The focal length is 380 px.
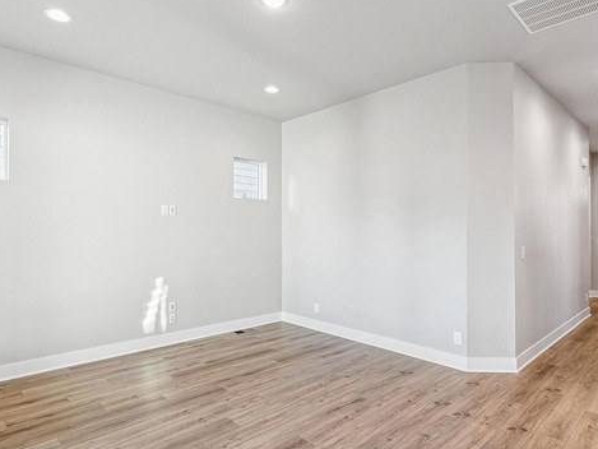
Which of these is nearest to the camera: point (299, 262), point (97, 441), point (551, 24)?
point (97, 441)

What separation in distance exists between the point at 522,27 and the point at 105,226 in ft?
14.7

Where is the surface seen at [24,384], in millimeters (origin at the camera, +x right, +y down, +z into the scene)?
(-2500, 1462, 3487)

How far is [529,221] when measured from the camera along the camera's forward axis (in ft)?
13.5

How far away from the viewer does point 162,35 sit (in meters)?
3.34

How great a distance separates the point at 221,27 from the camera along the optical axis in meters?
3.18

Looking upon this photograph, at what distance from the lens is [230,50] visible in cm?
361

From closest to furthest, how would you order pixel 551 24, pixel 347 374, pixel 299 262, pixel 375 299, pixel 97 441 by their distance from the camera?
pixel 97 441 → pixel 551 24 → pixel 347 374 → pixel 375 299 → pixel 299 262

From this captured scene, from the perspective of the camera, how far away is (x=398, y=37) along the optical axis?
330 cm

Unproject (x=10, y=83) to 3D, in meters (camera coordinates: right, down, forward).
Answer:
(-2.75, -1.35, 3.64)

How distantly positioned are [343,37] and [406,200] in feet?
6.34

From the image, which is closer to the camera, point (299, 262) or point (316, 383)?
point (316, 383)

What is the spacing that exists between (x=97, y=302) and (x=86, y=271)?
14.7 inches

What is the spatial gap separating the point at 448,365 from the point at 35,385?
397 centimetres

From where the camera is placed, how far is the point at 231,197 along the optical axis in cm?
537

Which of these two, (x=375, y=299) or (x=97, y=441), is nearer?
(x=97, y=441)

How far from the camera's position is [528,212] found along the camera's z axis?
408 cm

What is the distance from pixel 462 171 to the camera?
3.89 meters

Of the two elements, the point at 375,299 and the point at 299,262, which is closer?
the point at 375,299

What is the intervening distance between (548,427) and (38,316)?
4.53 metres

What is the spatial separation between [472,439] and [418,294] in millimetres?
1799

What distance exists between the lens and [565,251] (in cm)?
508

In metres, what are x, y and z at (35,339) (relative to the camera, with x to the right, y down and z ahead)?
(-2.59, 1.13, 3.74)
